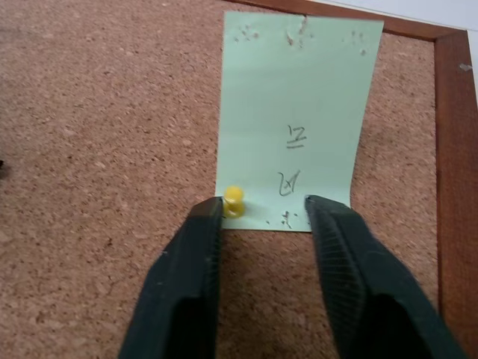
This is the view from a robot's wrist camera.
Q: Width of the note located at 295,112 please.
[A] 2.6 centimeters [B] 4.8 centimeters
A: B
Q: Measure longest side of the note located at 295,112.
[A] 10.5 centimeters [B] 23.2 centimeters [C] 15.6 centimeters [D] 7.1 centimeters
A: D
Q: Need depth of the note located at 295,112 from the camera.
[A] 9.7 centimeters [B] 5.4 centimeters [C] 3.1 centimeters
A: A
